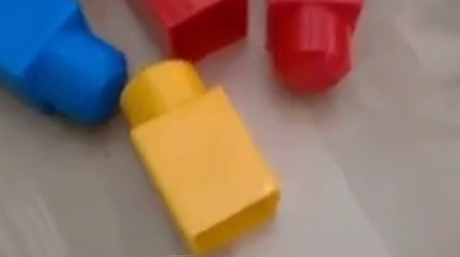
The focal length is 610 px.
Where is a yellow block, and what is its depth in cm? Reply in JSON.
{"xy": [199, 162], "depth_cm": 17.7}
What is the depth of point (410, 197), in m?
0.21
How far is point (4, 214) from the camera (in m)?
0.20
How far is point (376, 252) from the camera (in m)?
0.20
